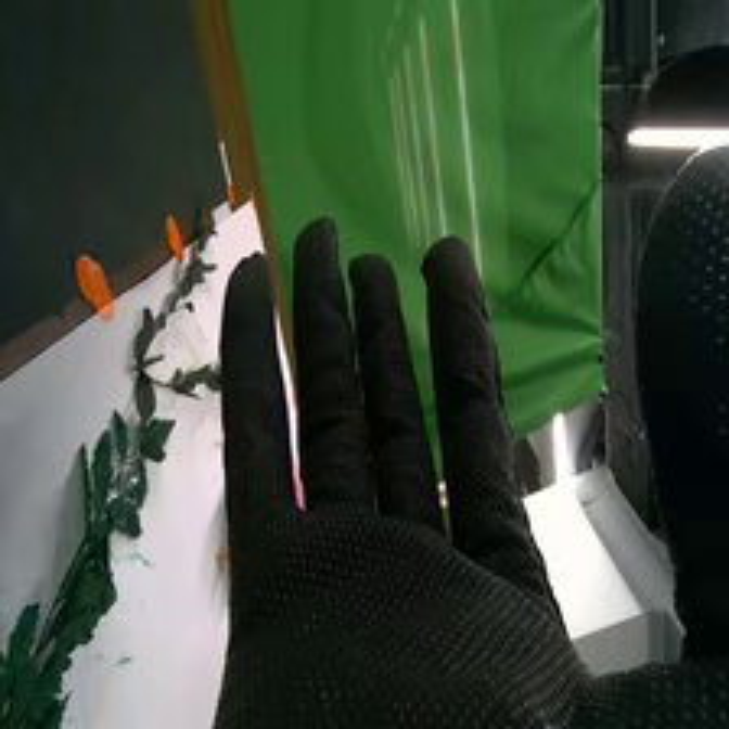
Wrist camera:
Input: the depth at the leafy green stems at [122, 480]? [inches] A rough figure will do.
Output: Around 7 in.
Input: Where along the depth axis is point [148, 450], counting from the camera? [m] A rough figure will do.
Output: The depth is 0.21 m.
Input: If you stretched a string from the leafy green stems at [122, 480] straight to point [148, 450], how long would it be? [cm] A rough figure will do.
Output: That's roughly 2 cm.
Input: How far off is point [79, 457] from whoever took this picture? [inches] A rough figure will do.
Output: Looks like 7 in.
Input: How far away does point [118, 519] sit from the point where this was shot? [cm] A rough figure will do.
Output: 18 cm from the camera.
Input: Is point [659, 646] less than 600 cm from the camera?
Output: Yes.
